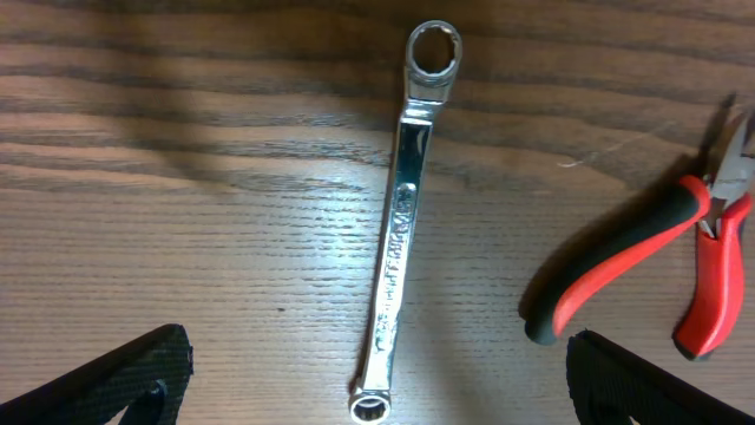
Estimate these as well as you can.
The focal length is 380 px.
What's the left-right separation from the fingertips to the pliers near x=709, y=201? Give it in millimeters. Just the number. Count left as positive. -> -113
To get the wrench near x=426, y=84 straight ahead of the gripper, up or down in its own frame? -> up
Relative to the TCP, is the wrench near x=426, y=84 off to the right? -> yes
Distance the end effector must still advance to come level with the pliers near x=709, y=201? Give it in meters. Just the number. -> 0.048
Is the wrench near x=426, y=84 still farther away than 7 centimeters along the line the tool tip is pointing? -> no
